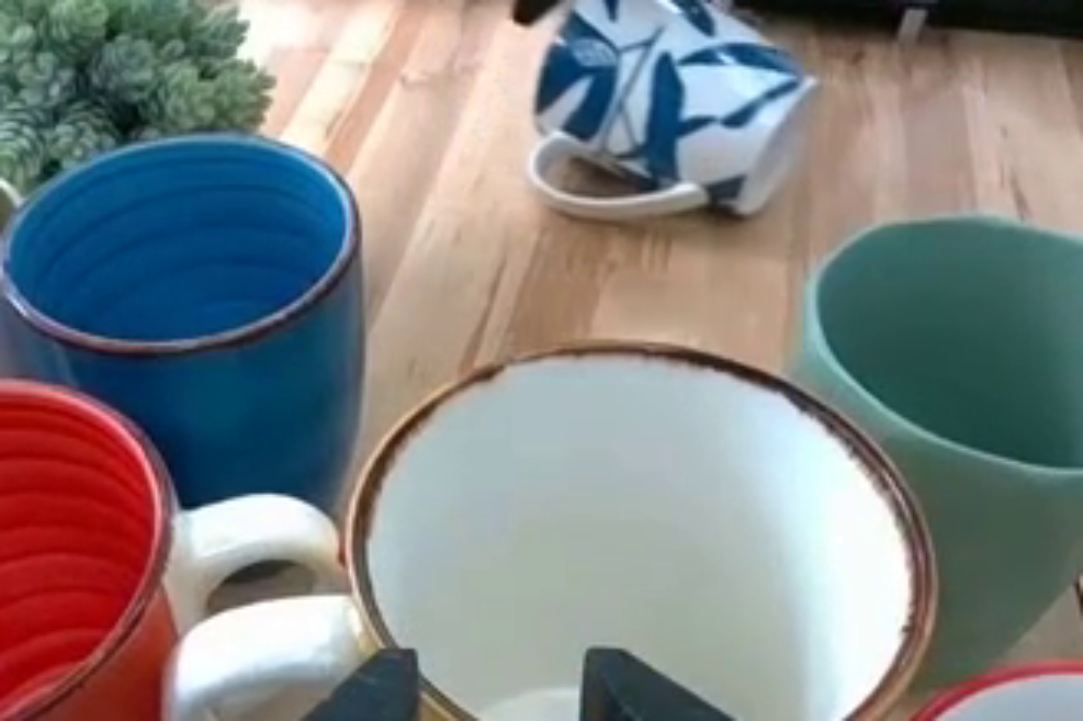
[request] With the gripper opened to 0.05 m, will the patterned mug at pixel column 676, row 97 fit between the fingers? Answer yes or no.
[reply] No.
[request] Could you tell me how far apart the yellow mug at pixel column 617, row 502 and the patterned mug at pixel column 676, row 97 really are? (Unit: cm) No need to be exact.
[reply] 30 cm.
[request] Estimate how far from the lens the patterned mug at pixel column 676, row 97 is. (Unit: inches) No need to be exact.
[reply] 18 in.
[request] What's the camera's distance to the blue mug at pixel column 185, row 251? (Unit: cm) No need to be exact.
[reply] 29 cm.
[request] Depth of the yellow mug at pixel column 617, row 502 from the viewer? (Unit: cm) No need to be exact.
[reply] 21 cm.
